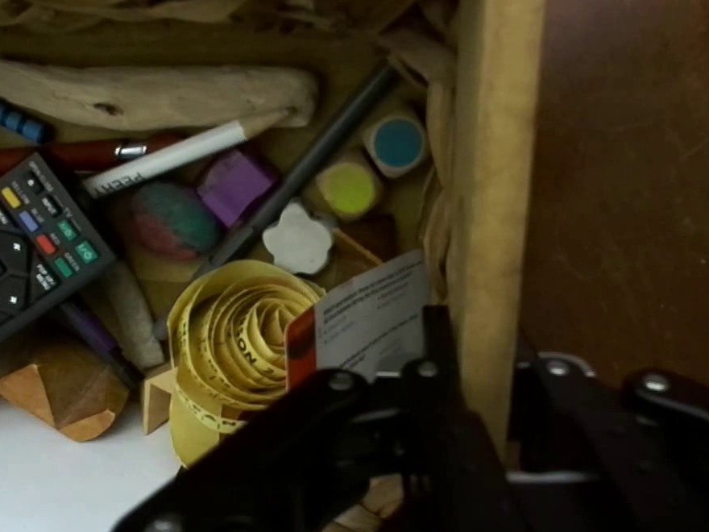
Would a block dropped immediately to the image-left of the purple sharpener at (239, 178) crowd the space between the purple sharpener at (239, 178) and the black remote at (14, 251)?
[A] no
[B] yes

B

Ranked by vertical place in the image, with rank 1 nearest the top edge, which of the yellow tape measure at (236, 307) or the white pencil at (236, 132) has the lower-numbered rank?
[A] the yellow tape measure
[B] the white pencil

B

If a sideways scanning beam hits the purple sharpener at (239, 178) after the black remote at (14, 251), is it travelling toward the left or right?
[A] right
[B] left

A

